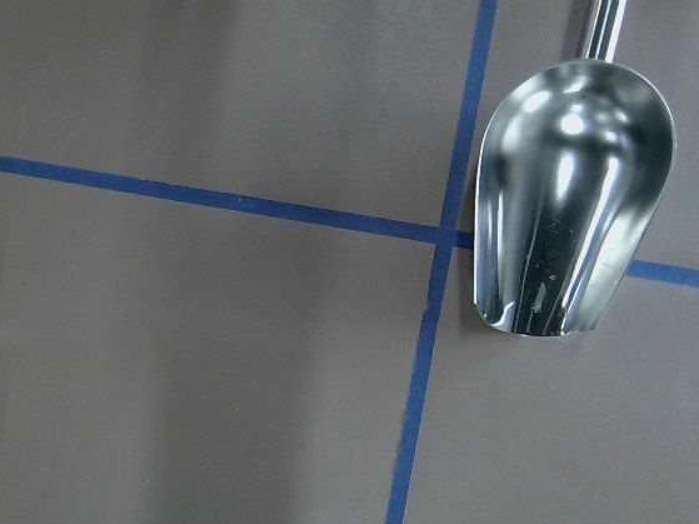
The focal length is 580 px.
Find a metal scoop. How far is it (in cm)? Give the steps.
Location: (575, 155)
Edges: (513, 331), (617, 37)
Size in pixels = √((617 − 513)² + (331 − 37)²) = 312 px
Physical size ≈ 17.8 cm
Depth = focal length × physical size ÷ size in pixels = 580 × 17.8 ÷ 312 = 33.1 cm
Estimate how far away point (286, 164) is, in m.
0.349
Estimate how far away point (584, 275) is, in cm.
31.2
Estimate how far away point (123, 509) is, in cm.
35.6
